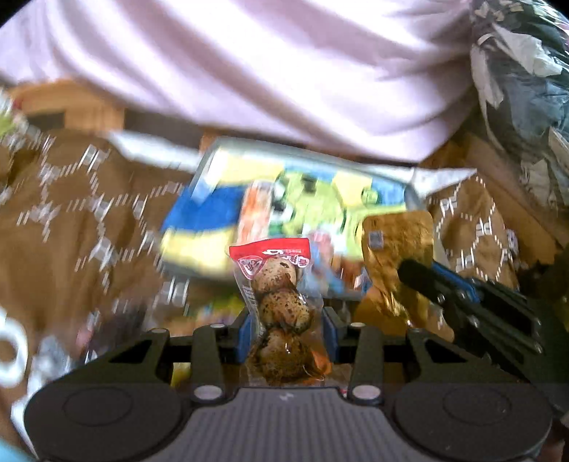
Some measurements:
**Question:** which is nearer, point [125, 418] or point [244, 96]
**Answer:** point [125, 418]

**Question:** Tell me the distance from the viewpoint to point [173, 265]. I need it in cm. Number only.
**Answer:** 23.8

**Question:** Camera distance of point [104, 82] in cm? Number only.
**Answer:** 28.8

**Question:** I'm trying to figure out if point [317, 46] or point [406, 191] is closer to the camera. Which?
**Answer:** point [317, 46]

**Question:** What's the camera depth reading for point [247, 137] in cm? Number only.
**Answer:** 42.9

